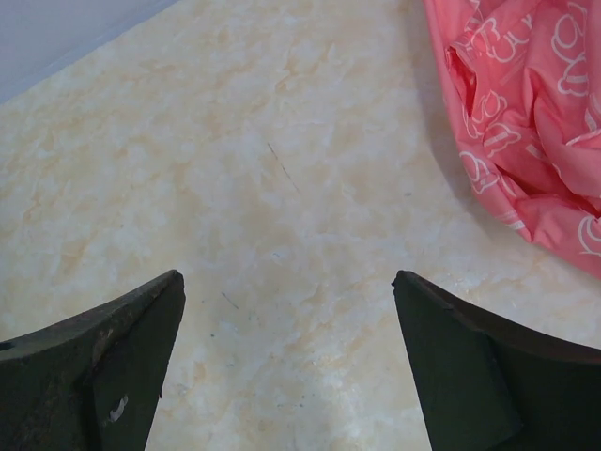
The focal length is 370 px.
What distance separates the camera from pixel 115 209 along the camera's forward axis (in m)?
0.42

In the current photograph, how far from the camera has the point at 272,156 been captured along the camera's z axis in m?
0.39

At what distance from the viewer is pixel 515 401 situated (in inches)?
2.78

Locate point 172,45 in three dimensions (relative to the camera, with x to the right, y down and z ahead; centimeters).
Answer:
(-15.6, -22.2, 44.4)

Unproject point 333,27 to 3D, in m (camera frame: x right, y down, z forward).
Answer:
(0.036, -0.217, 0.395)

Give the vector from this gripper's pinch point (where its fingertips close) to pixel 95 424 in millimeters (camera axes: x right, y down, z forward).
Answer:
(-42, 24, -67)

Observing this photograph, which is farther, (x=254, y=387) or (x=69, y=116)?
(x=69, y=116)

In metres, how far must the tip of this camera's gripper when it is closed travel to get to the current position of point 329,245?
0.21

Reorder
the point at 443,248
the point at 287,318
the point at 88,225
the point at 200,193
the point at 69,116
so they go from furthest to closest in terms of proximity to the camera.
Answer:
the point at 69,116 > the point at 88,225 > the point at 200,193 > the point at 287,318 > the point at 443,248

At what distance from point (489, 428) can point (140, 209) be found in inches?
16.04

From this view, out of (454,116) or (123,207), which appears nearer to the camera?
(454,116)

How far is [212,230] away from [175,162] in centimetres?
9.5

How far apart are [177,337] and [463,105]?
1.136ft

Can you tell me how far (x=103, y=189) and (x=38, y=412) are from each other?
0.42 metres

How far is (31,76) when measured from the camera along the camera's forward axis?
1.583 ft

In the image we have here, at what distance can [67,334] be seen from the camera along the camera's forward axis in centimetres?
8.0

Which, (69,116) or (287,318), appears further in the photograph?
(69,116)

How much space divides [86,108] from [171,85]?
12.0 centimetres

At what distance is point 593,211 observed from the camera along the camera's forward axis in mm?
237

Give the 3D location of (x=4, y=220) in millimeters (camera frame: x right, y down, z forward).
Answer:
(-374, -10, 460)

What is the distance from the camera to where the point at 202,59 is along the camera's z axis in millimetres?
429

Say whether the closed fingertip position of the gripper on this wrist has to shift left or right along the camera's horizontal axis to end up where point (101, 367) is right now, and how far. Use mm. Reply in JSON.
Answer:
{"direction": "left", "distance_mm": 42}

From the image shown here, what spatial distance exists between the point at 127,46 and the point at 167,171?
0.18 meters

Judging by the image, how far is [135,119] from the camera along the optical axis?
1.434 ft

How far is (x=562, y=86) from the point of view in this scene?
264 millimetres

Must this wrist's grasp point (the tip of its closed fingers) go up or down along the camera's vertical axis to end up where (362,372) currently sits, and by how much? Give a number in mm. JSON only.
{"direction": "down", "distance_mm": 109}

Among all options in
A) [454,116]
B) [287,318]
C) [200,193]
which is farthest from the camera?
[200,193]
